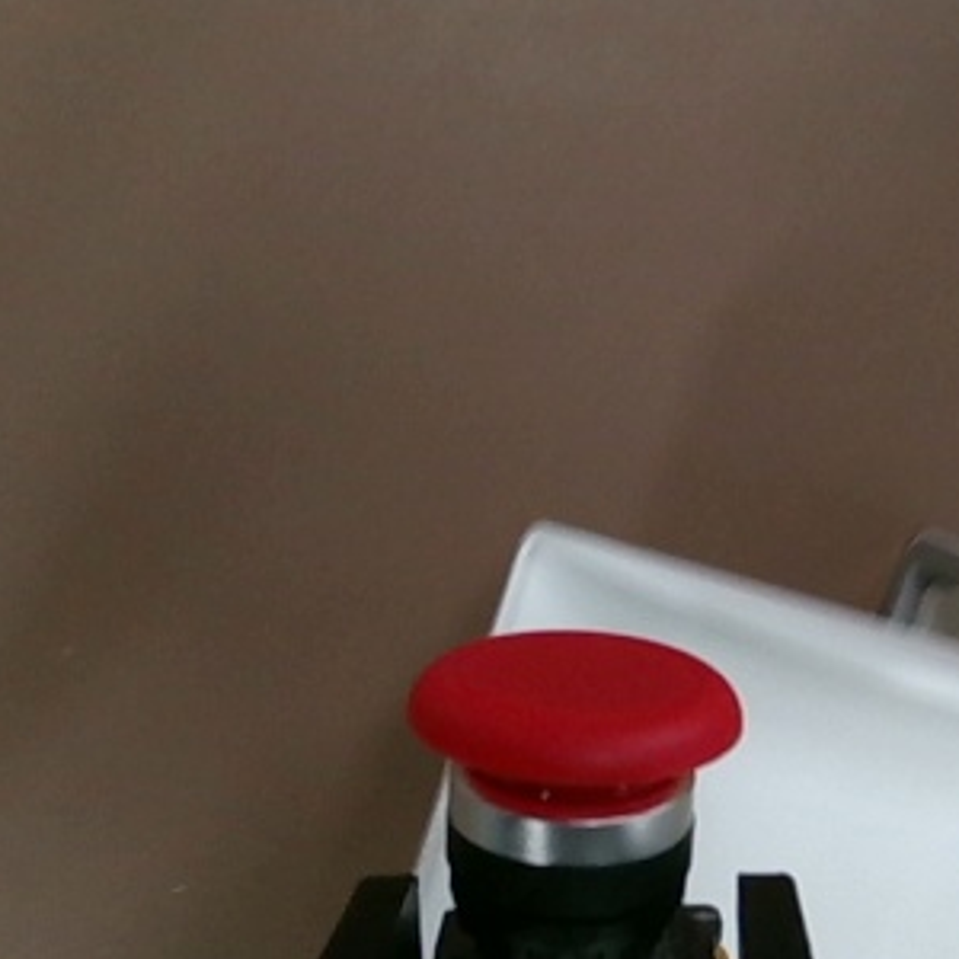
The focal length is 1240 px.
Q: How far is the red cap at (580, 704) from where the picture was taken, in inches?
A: 5.5 inches
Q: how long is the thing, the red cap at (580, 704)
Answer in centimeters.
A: 3.8 centimeters
